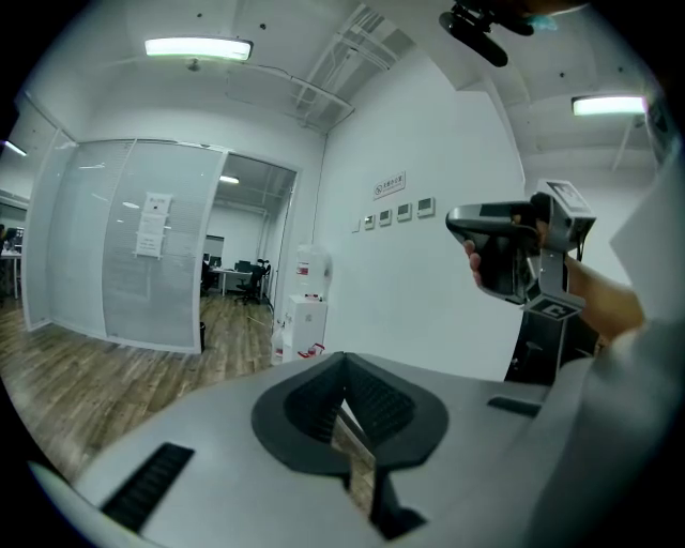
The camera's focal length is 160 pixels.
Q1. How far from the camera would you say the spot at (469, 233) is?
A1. Estimated at 0.15 m.

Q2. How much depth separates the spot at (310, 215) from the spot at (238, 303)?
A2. About 1.81 m further away.

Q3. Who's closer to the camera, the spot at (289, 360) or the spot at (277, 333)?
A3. the spot at (289, 360)

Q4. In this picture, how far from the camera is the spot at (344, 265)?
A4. I'd estimate 1.24 m.

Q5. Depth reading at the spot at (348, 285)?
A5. Approximately 1.17 m.

